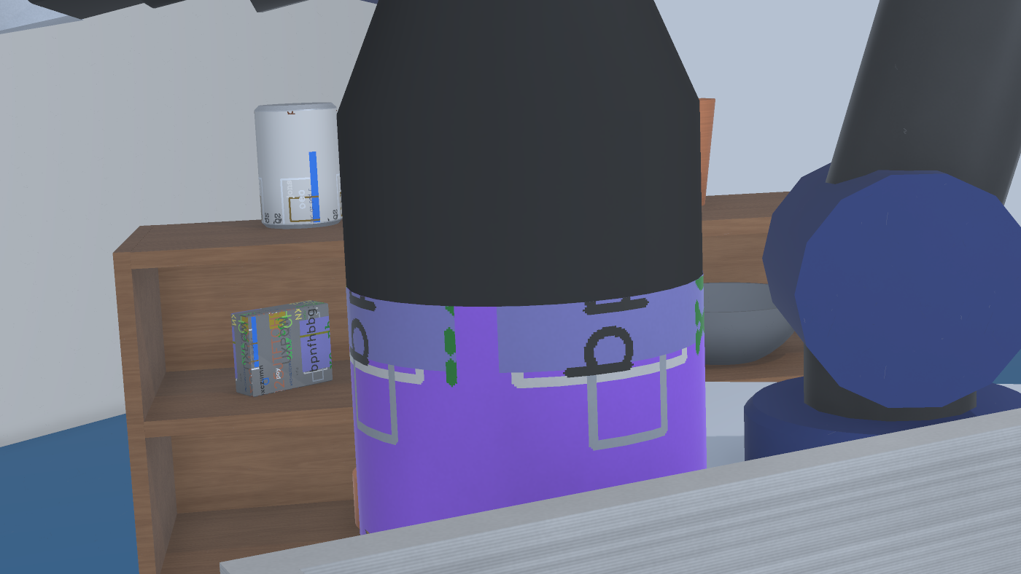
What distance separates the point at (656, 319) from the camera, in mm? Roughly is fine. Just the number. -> 284
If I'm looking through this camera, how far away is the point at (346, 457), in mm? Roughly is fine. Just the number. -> 1436
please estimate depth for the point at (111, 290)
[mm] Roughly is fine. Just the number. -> 3658
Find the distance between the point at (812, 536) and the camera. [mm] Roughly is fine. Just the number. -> 269
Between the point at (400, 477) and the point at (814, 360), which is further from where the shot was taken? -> point at (814, 360)
